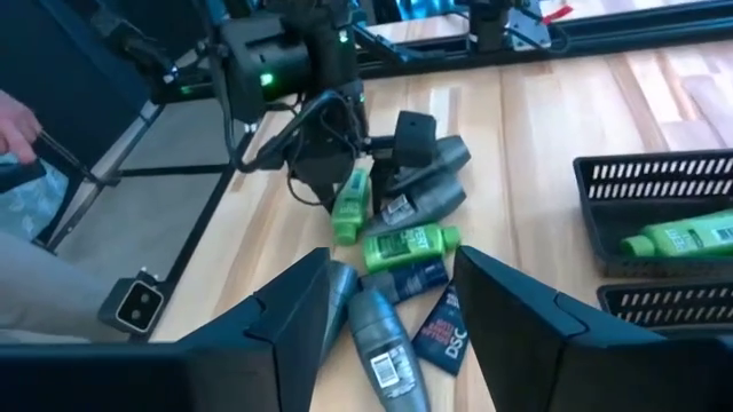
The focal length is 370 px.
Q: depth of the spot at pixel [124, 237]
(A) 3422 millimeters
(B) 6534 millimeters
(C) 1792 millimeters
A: (C) 1792 millimeters
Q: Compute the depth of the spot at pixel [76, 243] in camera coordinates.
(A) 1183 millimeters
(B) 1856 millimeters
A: (B) 1856 millimeters
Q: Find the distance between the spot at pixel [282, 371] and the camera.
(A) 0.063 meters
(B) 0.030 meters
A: (A) 0.063 meters
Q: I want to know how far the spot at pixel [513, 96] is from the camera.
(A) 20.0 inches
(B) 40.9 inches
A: (A) 20.0 inches
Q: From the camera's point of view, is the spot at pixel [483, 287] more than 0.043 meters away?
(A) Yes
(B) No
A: (A) Yes
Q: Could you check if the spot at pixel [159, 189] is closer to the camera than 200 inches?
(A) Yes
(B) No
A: (A) Yes
